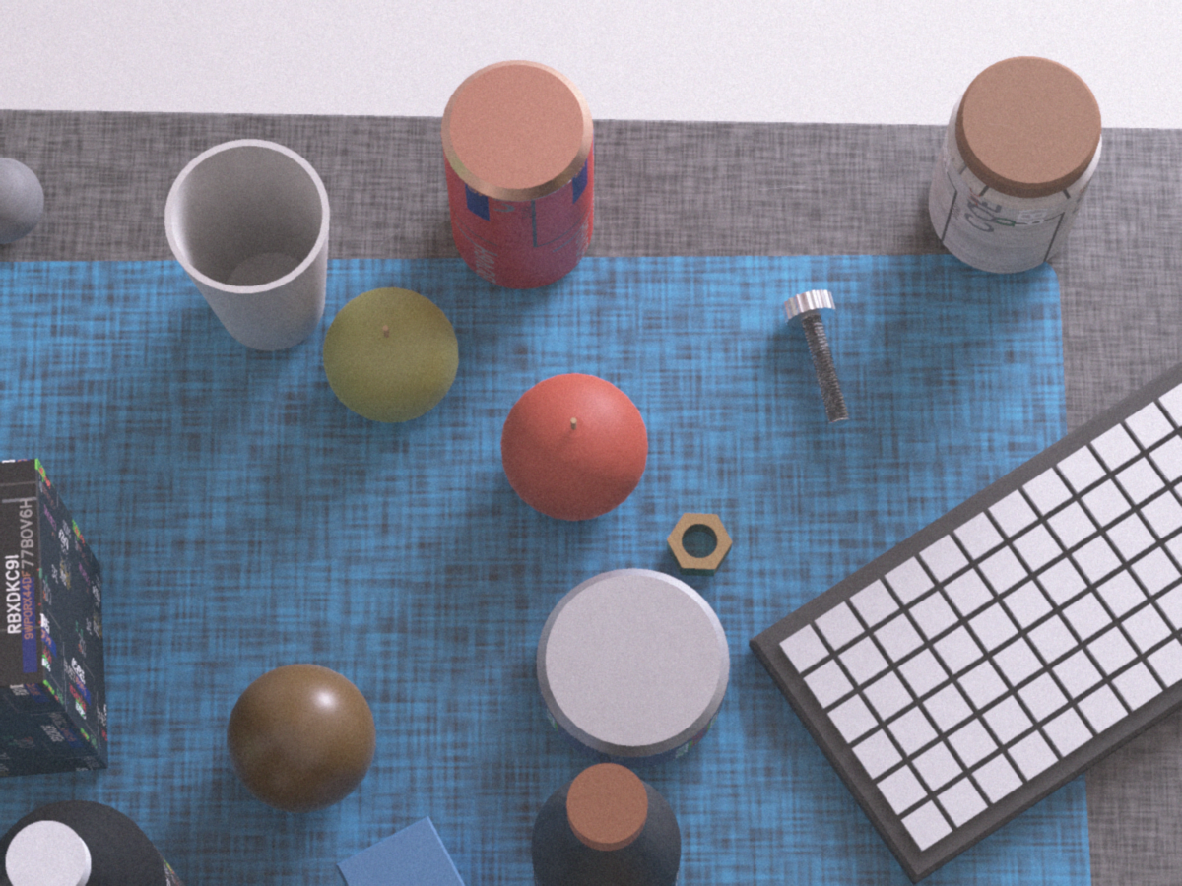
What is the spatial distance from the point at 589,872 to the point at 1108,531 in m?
0.333

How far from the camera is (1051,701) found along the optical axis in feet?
4.657

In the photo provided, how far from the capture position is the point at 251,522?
146.1 cm

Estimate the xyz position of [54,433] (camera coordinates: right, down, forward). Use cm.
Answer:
(-24.7, -0.4, 147.4)

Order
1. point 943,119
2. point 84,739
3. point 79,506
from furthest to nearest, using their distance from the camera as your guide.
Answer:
point 943,119
point 79,506
point 84,739

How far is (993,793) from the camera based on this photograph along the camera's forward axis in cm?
140.8

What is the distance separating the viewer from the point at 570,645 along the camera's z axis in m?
1.409

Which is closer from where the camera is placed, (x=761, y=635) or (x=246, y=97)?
(x=761, y=635)

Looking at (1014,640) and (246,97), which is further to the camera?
(246,97)

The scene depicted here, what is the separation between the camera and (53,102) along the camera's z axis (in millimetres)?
2518

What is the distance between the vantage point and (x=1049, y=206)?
1.411 metres

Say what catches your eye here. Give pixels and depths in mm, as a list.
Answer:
- can [519, 173]: 1380 mm
- nut [704, 526]: 1450 mm

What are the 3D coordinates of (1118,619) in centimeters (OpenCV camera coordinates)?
(23.6, 7.9, 143.3)

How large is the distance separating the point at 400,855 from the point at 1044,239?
1.321 ft

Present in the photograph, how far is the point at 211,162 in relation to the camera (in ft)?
4.596

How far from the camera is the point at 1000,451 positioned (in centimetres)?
147.1

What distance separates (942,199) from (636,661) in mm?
256

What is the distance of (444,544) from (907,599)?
211 millimetres
